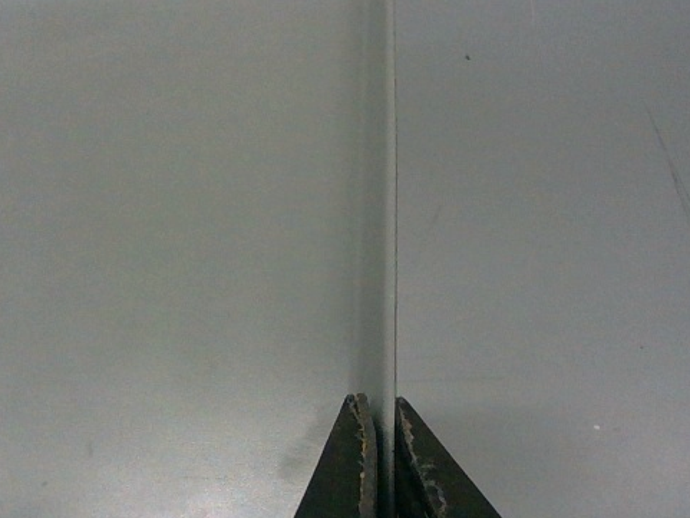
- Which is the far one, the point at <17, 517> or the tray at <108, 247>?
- The tray at <108, 247>
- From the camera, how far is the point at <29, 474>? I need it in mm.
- 110 mm
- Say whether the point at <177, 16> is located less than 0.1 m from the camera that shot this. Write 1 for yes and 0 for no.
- 0
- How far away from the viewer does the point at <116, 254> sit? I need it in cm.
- 13.5 cm
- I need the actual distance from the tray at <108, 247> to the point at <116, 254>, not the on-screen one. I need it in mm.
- 4 mm
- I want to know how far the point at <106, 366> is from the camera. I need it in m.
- 0.120 m
